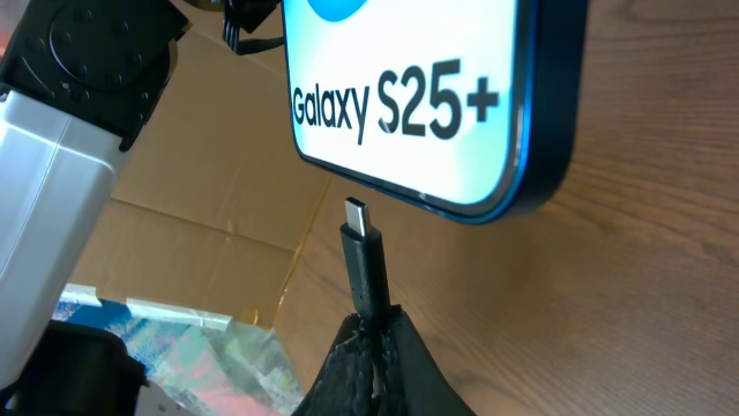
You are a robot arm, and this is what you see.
> Estimate depth: the spot at 267,318.
~93.7 cm
> What depth does the camera see the spot at 276,218 at?
~89.1 cm
> What is the range offset of the spot at 573,191 behind the spot at 25,348?
~17.1 cm
> Length of the straight line joining the spot at 586,138 and the spot at 676,155?
~8.8 cm
> From the camera, how far is the spot at 676,155?
~32.4 cm
> How far into the scene is the spot at 586,138, counting from the camera?
~40.0 cm
